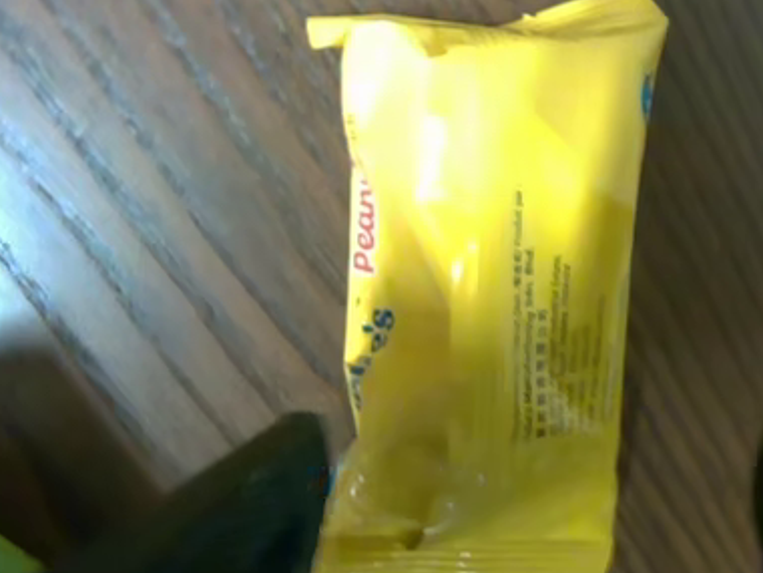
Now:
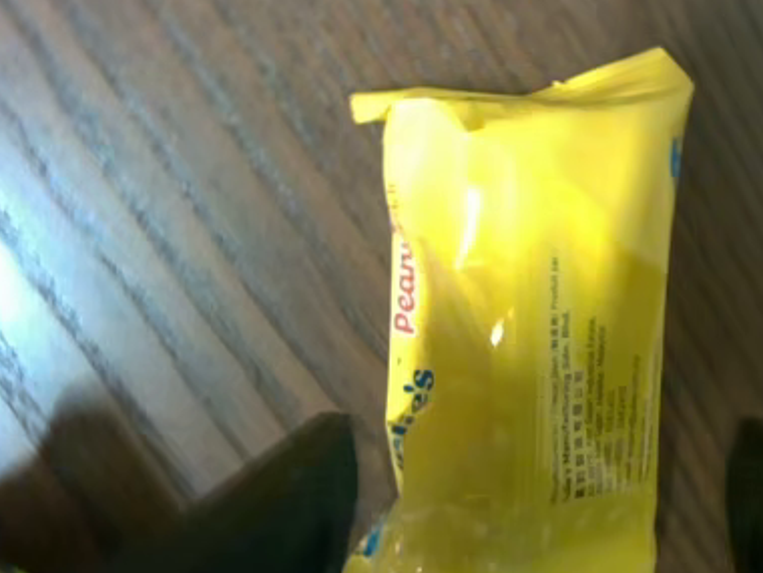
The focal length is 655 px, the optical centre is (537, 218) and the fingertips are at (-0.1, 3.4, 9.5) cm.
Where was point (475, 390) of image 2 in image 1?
[435, 328]
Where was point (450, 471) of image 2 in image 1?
[408, 411]
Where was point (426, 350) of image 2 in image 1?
[385, 289]
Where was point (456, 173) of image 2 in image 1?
[417, 102]
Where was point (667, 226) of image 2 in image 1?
[637, 164]
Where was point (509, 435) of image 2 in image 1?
[468, 373]
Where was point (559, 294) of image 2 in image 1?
[523, 230]
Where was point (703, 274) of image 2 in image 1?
[672, 219]
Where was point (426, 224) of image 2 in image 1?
[384, 154]
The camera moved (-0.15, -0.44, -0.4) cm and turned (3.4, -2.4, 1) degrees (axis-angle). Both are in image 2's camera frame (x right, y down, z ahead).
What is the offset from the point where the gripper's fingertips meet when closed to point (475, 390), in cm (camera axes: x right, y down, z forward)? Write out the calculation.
Match in image 1: (435, 328)
Lens distortion: small
Without the rotation = (435, 328) rotated by (-3.4, 2.4, -1) degrees = (464, 369)
Disparity in y = 369 − 390 = -21 px
Pixels from centre = 369 − 218 = 151 px
Depth = (focal length × move down − pixels from centre × move ahead) ÷ disparity = (655 × (-0.44) − 151 × (-0.4)) ÷ (-21) = (-288.2 − (-60.4)) ÷ (-21) = -227.8 ÷ (-21) = 10.8 cm
Right of the camera = (x − centre x) × depth ÷ focal length = (475 − 537) × 10.8 ÷ 655 = -1.0 cm
Down from the camera = (y − centre y) × depth ÷ focal length = (390 − 218) × 10.8 ÷ 655 = 2.8 cm
Offset = (right, down, depth) − fingertips = (-1.0, 2.8, 10.8) − (-0.1, 3.4, 9.5) = (-0.9, -0.6, 1.3) cm
Is that point where the fingertips would close? maybe
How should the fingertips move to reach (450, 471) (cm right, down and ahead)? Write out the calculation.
Match in image 1: (408, 411)
Lens distortion: small
Without the rotation = (408, 411) rotated by (-3.4, 2.4, -1) degrees = (438, 454)
Disparity in y = 454 − 471 = -17 px
Pixels from centre = 454 − 218 = 236 px
Depth = (focal length × move down − pixels from centre × move ahead) ÷ disparity = (655 × (-0.44) − 236 × (-0.4)) ÷ (-17) = (-288.2 − (-94.4)) ÷ (-17) = -193.8 ÷ (-17) = 11.4 cm
Right of the camera = (x − centre x) × depth ÷ focal length = (450 − 537) × 11.4 ÷ 655 = -1.5 cm
Down from the camera = (y − centre y) × depth ÷ focal length = (471 − 218) × 11.4 ÷ 655 = 4.4 cm
Offset = (right, down, depth) − fingertips = (-1.5, 4.4, 11.4) − (-0.1, 3.4, 9.5) = (-1.4, 1.0, 1.9) cm
Is that point where the fingertips would close? maybe
